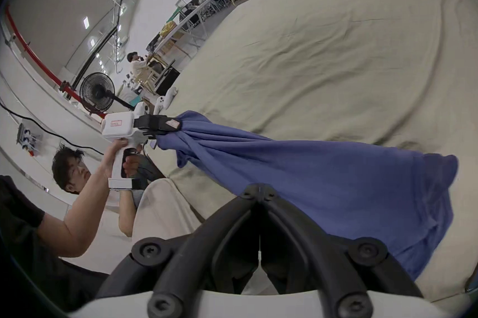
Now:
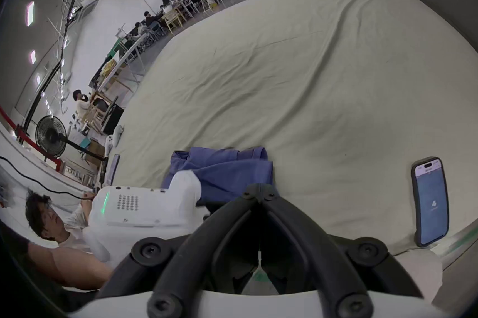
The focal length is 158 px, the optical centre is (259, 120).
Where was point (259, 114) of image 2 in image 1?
[367, 101]
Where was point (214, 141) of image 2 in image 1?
[302, 125]
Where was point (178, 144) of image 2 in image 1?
[249, 118]
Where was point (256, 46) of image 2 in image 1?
[350, 19]
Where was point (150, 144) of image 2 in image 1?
[208, 112]
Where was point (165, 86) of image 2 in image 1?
[231, 50]
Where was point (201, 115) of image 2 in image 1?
[283, 88]
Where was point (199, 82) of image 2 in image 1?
[279, 49]
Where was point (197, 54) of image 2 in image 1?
[272, 19]
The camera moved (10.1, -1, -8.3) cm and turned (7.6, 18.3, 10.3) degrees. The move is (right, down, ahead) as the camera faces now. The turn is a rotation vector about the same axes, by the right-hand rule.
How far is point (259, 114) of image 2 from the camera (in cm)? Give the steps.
Match in image 1: (367, 101)
Lens distortion: too large to triangulate
Depth ≈ 37.2 cm
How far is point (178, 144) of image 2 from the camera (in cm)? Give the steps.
Match in image 1: (249, 118)
Lens distortion: too large to triangulate
Depth ≈ 43.1 cm
